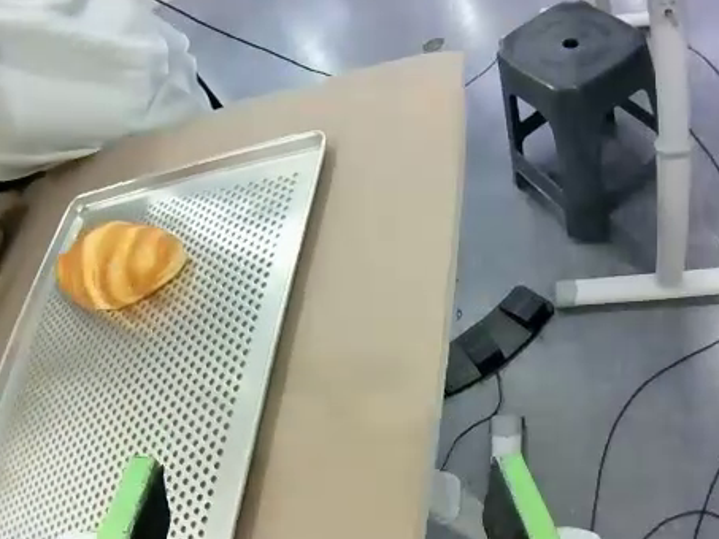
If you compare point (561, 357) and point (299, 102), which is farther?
point (561, 357)

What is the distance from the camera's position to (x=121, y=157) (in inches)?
22.55

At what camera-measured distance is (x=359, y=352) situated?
12.78 inches

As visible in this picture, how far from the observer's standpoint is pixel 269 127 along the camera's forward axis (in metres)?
0.483

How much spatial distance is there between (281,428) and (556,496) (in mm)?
911

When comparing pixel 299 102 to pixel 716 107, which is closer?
pixel 299 102

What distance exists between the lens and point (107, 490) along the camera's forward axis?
1.113 ft

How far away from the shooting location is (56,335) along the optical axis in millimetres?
455

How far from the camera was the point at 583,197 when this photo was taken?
3.887 feet

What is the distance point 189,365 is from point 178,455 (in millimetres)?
64

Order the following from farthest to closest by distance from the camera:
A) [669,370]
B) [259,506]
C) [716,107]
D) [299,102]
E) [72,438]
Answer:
[716,107], [669,370], [299,102], [72,438], [259,506]

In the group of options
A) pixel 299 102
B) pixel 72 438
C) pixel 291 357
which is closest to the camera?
pixel 291 357

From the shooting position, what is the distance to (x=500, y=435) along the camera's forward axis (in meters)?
1.128

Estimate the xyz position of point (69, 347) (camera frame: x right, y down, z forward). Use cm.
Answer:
(-24.4, 6.4, 43.8)

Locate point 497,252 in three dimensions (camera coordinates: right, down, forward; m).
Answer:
(0.341, -0.043, 1.393)

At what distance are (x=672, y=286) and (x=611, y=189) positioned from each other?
31.1cm

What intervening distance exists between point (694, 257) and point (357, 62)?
1.413 metres

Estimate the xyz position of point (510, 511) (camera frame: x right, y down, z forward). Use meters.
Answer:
(0.034, 0.053, 0.116)

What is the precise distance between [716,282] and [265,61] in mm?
1969

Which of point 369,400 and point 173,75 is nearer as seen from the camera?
point 369,400

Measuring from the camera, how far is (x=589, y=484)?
1018 mm

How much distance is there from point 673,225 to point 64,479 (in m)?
1.018

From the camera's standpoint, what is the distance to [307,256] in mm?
380
